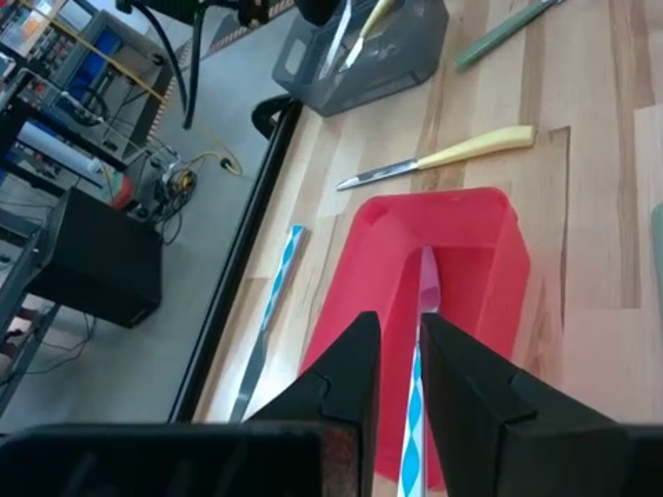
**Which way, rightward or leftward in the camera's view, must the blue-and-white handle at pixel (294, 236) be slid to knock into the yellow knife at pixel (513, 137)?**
rightward

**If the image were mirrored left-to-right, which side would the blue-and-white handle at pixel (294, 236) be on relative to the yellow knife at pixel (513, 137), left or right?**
right

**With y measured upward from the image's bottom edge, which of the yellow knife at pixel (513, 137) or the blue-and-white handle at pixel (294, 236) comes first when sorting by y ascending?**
the blue-and-white handle

